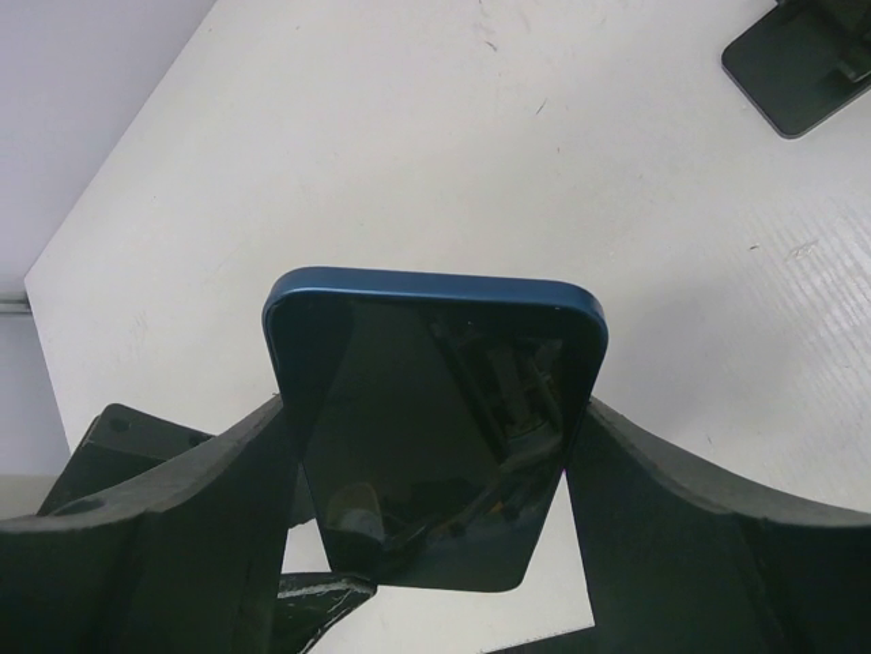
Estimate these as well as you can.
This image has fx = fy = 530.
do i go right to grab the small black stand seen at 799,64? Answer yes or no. yes
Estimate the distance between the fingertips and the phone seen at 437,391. 2.8 centimetres
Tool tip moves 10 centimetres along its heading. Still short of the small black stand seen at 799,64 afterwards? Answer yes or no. yes
